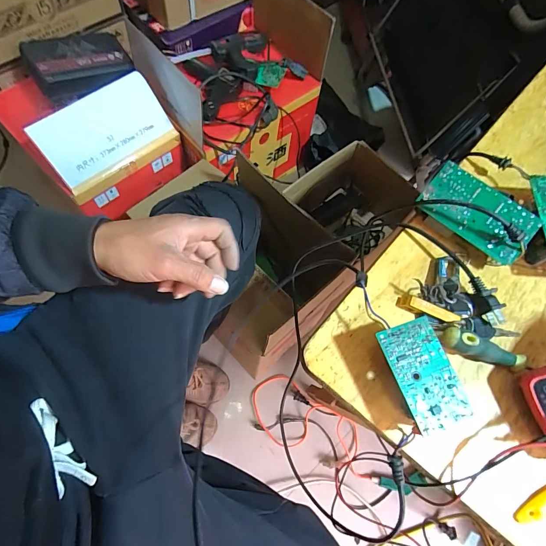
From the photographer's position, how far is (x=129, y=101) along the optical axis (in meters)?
0.761

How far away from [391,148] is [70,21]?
0.988 metres

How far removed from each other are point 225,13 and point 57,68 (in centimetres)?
43.1

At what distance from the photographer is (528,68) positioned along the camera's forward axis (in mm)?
702

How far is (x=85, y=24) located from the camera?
0.852 meters

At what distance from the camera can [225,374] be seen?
82.1 centimetres

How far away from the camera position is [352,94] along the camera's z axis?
52.39 inches

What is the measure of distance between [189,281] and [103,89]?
633 mm

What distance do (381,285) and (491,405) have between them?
16.4 cm

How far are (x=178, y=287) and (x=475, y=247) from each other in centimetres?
34.1

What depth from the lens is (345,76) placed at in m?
1.330

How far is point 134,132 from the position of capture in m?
0.771

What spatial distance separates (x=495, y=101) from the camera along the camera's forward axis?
750 mm

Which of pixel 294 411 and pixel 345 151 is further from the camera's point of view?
pixel 345 151

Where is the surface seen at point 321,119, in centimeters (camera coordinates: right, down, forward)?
(15.8, -50.6, 122.7)

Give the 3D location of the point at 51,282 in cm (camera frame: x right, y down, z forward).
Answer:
(-21.6, 1.2, 31.9)

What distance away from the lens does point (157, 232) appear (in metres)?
0.309

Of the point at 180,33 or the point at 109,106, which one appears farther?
the point at 180,33

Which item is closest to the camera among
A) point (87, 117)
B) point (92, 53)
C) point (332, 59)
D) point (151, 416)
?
point (151, 416)

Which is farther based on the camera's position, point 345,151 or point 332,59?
point 332,59

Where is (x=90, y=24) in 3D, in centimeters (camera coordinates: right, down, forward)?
(-43.6, -57.5, 85.5)

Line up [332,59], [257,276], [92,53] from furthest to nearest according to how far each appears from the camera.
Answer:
[332,59] > [92,53] > [257,276]

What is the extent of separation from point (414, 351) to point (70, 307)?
386 mm
